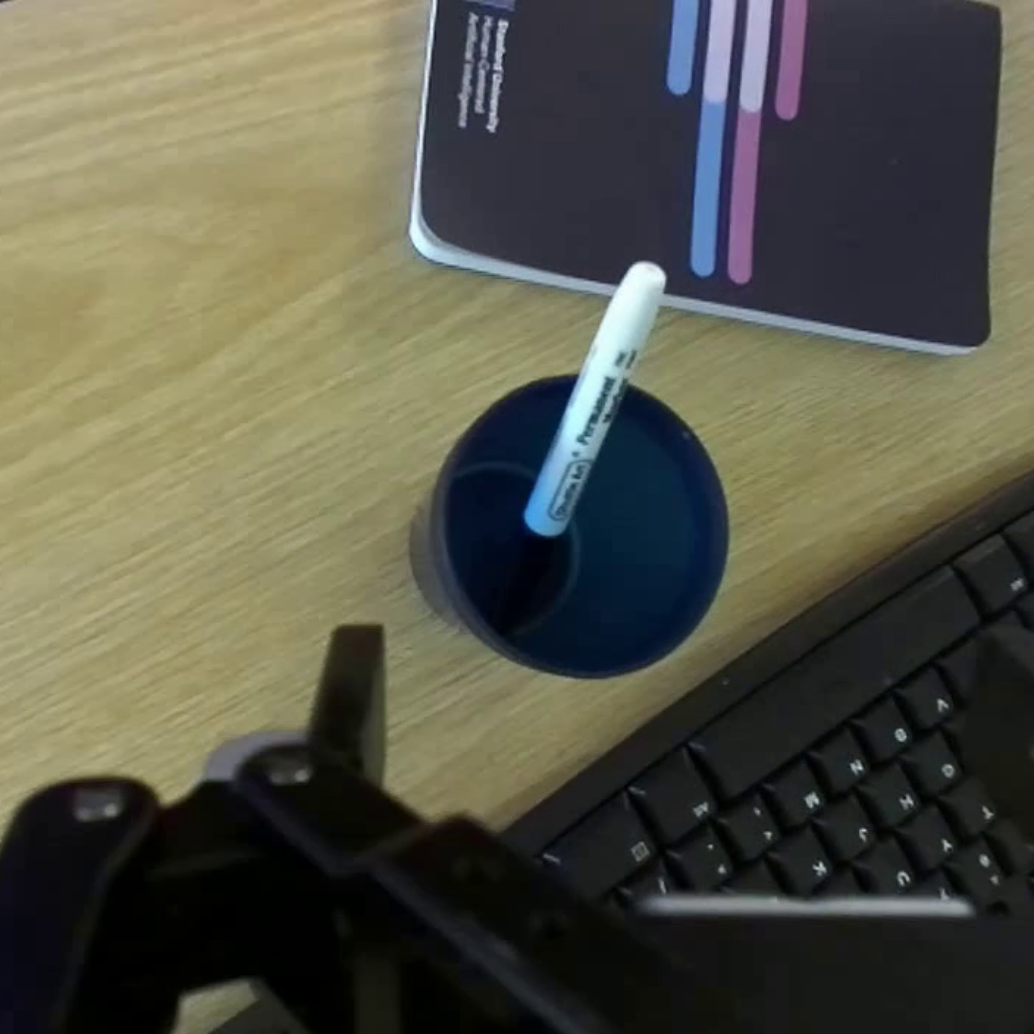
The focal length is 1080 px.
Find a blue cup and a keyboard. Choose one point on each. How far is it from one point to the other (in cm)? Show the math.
Blue cup: at (683, 557), depth ≈ 27.3 cm
Keyboard: at (858, 777), depth ≈ 34.4 cm
Offset across the image ≈ 10.0 cm
Depth offset = 34.4 − 27.3 = 7.1 cm
Distance = √(offset across the image² + depth offset²) = √(10.0² + 7.1²) = 12.3 cm
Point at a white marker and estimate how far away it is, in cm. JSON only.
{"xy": [598, 400], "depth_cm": 25.2}
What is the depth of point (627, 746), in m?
0.330
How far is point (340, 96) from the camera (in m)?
0.345
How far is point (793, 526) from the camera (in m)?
0.375
